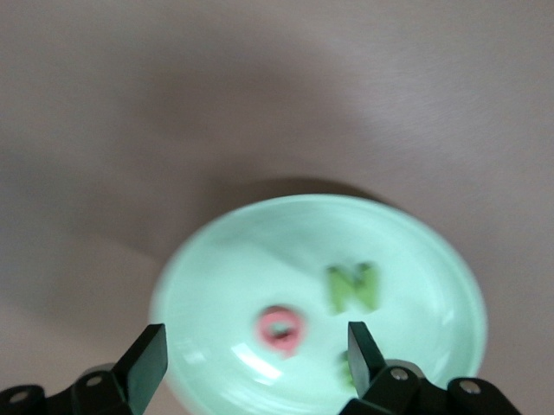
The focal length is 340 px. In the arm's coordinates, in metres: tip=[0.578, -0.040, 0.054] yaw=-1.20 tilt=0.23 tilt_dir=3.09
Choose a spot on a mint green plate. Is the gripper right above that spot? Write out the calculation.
Mint green plate: pixel (264, 257)
Where the gripper would land: (270, 272)
Gap right in the picture ≈ -0.003 m
Gap up in the picture ≈ 0.011 m
Picture right, in the arm's axes = (cos(yaw), sin(yaw)) = (cos(-1.20), sin(-1.20)) = (0.362, -0.932)
Picture up, in the arm's axes = (-sin(yaw), cos(yaw)) = (0.932, 0.362)
Move = gap right × picture right + gap up × picture up = -0.003 × (0.362, -0.932) + 0.011 × (0.932, 0.362) = (0.009, 0.007) m
Goal = tip + move = (0.578, -0.040) + (0.009, 0.007) = (0.587, -0.033) m
Distance to move = √(0.009² + 0.007²) = 0.011 m
Lined up (within 0.02 m)? 0.011 < 0.02, so yes
